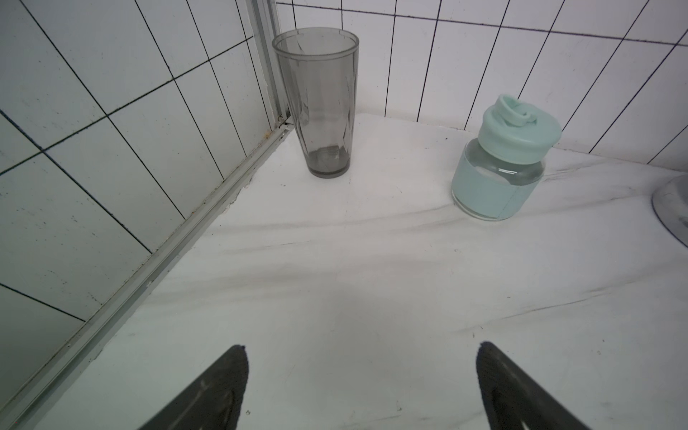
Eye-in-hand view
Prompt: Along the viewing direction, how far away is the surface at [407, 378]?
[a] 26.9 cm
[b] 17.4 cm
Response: [b]

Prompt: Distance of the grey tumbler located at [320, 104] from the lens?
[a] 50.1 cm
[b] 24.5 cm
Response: [b]

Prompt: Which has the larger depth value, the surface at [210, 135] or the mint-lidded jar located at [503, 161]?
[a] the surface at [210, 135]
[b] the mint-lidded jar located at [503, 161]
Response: [a]

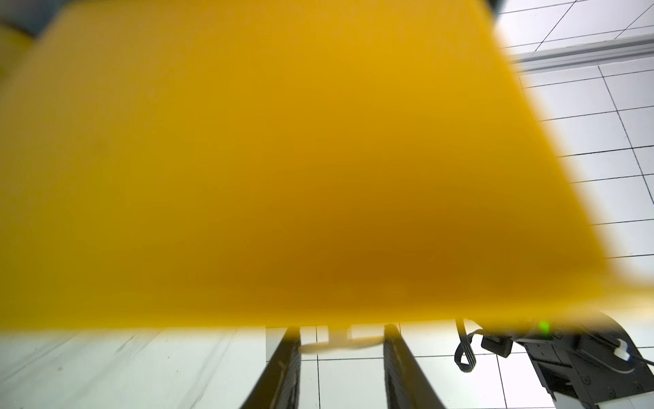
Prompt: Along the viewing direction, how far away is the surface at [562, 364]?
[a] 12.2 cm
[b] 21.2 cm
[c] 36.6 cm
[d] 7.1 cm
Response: [b]

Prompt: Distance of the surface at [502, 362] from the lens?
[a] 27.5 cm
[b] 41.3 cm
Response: [b]

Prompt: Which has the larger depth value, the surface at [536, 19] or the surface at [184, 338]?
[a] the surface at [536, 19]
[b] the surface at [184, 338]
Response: [a]

